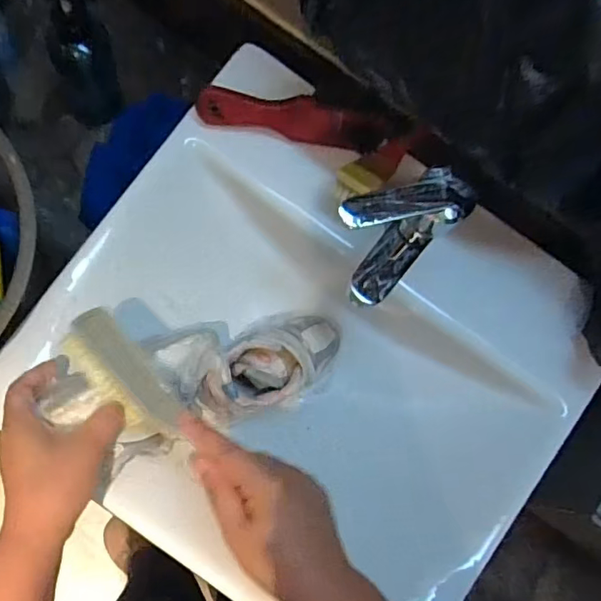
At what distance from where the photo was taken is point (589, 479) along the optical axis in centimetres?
53.9

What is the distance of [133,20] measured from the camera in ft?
2.241

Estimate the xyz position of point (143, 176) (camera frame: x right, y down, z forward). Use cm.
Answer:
(-14.7, -10.9, 50.3)

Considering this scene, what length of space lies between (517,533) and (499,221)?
0.330m

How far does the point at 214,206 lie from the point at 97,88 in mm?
225

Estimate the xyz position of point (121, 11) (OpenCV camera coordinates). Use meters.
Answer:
(-0.216, -0.332, 0.677)

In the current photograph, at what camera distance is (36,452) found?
0.341 m

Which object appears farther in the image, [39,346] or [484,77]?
[39,346]

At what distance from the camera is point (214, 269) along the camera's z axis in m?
0.552

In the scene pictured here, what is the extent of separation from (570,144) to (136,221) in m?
0.347

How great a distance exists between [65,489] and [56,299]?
18.9cm

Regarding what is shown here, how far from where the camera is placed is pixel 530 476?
0.487 metres

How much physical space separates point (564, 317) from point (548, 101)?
0.689 ft

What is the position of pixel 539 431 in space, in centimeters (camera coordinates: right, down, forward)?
(20.7, 11.9, 49.1)

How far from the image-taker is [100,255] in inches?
19.16

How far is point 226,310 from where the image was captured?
0.563m

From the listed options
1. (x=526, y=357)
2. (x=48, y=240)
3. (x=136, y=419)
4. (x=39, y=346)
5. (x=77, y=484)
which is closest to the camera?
(x=77, y=484)

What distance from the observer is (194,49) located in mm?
716

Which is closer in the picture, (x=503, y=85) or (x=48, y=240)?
(x=503, y=85)

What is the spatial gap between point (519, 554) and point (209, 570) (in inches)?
13.92

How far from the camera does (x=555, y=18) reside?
35.9cm

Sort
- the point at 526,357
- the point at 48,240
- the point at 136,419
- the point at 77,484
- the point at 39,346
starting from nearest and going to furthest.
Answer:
the point at 77,484 → the point at 136,419 → the point at 39,346 → the point at 526,357 → the point at 48,240

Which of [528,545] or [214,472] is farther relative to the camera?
[528,545]
